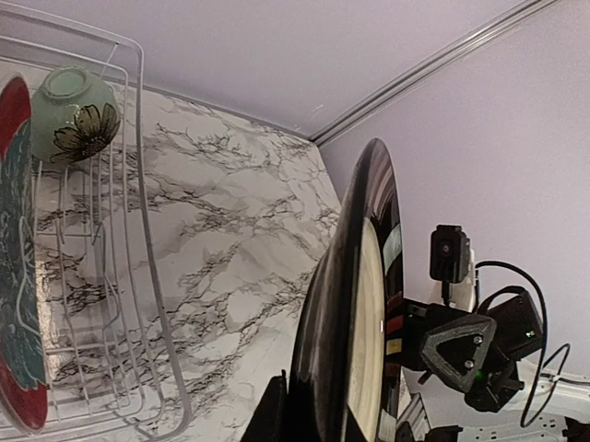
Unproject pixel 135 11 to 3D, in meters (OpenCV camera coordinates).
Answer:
(-0.224, -0.293, 0.312)

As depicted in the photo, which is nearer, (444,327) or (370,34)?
(444,327)

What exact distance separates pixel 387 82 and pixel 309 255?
0.466 metres

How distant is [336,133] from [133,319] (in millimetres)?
685

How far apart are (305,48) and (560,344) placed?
2.639ft

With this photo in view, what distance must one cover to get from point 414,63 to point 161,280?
2.288 ft

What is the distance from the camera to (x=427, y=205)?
26.68 inches

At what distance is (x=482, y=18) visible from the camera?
1.702ft

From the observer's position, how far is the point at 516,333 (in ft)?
0.841

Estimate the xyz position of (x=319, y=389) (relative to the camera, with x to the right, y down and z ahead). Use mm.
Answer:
(5, 40, 69)

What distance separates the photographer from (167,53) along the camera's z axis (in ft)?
1.331

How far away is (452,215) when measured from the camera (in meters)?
0.643

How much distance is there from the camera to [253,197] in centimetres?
52.8

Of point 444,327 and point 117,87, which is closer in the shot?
point 444,327

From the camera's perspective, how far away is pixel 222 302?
1.274 ft

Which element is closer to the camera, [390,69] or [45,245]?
[45,245]

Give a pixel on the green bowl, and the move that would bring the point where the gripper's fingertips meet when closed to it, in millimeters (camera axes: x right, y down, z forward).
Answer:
[73, 115], offset (-222, -162, 141)

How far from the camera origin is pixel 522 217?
1.788ft
